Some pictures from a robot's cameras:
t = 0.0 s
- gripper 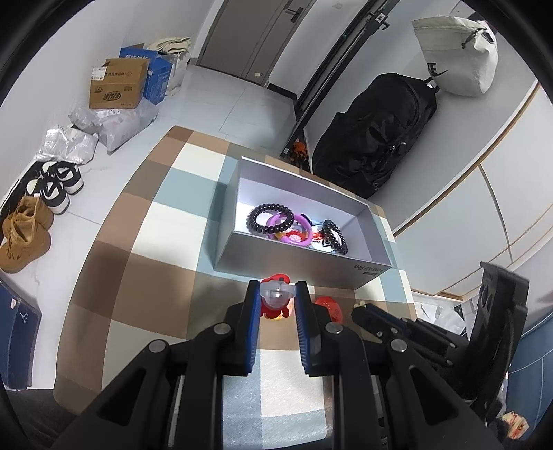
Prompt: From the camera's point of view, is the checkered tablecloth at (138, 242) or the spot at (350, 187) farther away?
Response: It's the spot at (350, 187).

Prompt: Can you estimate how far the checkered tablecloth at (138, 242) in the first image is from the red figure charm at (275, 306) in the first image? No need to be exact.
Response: About 136 mm apart.

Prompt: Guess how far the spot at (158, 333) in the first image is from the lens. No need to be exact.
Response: The camera is 133 mm from the spot at (158, 333) in the first image.

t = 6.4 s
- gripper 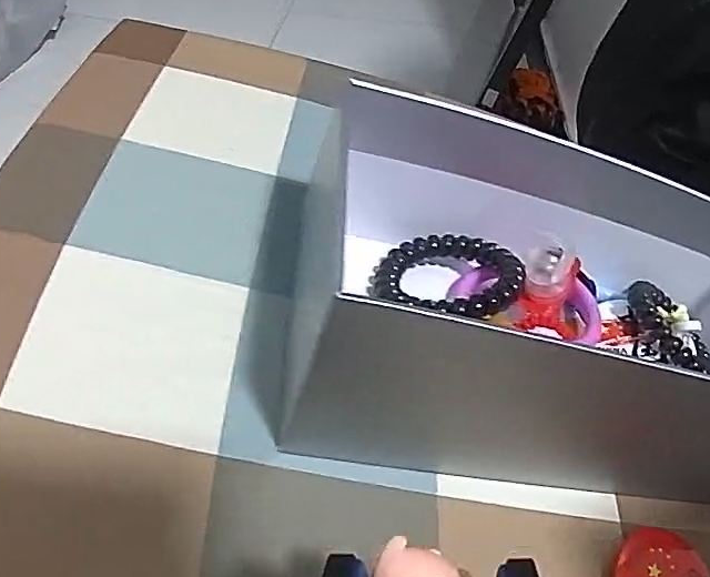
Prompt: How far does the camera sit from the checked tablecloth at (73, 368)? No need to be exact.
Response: Roughly 180 mm.

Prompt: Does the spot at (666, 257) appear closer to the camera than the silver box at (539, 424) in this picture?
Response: nope

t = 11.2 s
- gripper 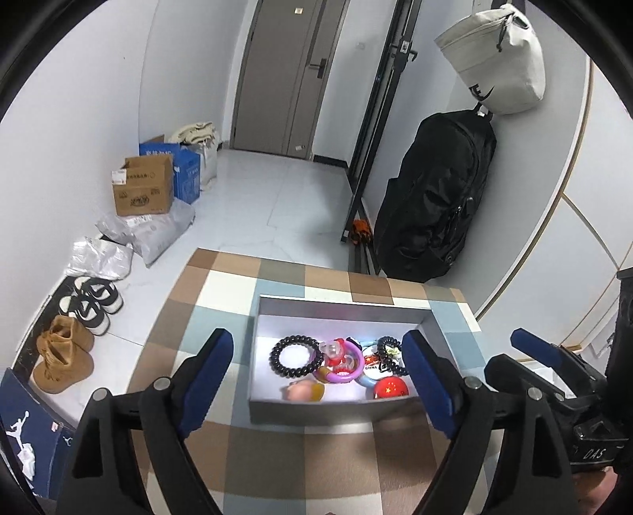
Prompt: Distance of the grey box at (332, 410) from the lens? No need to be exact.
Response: The camera is 152 mm from the grey box at (332, 410).

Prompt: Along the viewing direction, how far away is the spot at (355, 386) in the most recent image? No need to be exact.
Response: The camera is 217 mm from the spot at (355, 386) in the most recent image.

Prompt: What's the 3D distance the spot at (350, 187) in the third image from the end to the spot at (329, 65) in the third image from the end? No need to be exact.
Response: Around 1713 mm.

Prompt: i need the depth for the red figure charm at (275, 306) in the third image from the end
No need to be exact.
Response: The camera is 117 mm from the red figure charm at (275, 306) in the third image from the end.

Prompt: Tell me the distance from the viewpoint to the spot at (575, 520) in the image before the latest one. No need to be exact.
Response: About 192 mm.

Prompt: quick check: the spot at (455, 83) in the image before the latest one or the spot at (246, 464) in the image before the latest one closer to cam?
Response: The spot at (246, 464) in the image before the latest one is closest.

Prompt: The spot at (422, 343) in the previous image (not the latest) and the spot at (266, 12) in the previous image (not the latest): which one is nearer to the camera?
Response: The nearer one is the spot at (422, 343) in the previous image (not the latest).

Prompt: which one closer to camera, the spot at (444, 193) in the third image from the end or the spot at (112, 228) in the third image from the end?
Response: The spot at (112, 228) in the third image from the end is nearer.

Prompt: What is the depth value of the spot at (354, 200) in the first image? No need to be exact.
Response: Somewhere near 257 mm.

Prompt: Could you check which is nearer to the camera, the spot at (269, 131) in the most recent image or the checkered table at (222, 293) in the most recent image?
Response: The checkered table at (222, 293) in the most recent image, I think.

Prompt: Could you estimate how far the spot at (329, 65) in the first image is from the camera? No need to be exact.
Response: It's about 1454 mm away.

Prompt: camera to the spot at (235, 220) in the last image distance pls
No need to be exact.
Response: I'd estimate 1178 mm.

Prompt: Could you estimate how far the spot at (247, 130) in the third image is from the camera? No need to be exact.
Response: Roughly 2065 mm.

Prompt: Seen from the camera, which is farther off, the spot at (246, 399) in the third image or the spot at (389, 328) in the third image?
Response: The spot at (389, 328) in the third image, by depth.

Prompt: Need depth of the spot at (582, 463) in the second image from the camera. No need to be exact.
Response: It's about 188 mm away.

